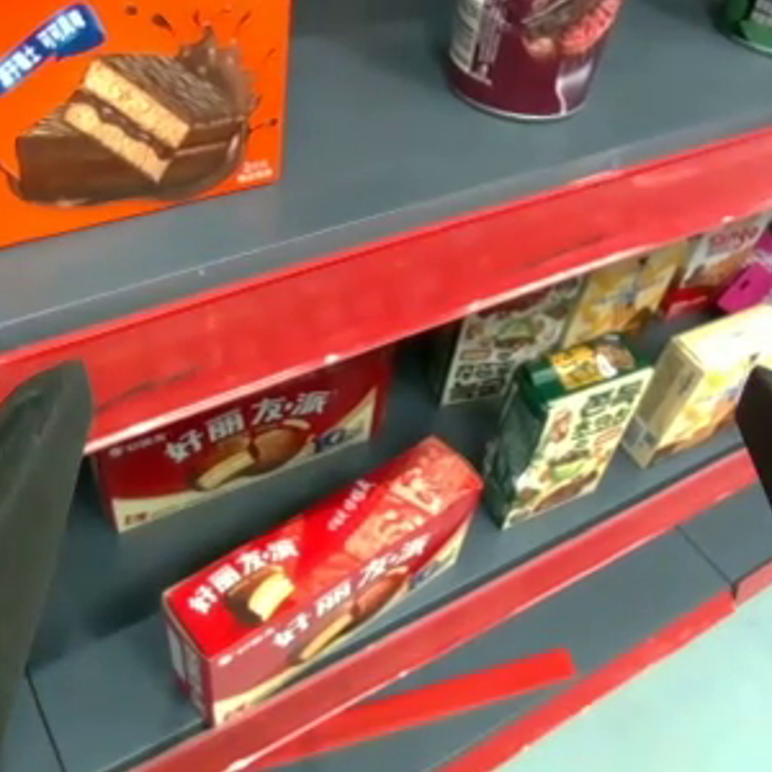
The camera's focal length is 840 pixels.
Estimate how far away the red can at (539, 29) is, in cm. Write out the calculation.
Real size ≈ 6.1 cm
Edge pixels: (455, 14), (602, 41)
Size in pixels = √((602 − 455)² + (41 − 14)²) = 149 px
Depth = focal length × real size / size in pixels = 840 × 6.1 / 149 = 34.4 cm
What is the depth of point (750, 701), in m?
1.30
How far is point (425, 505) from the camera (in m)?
0.59
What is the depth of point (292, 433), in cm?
70.3
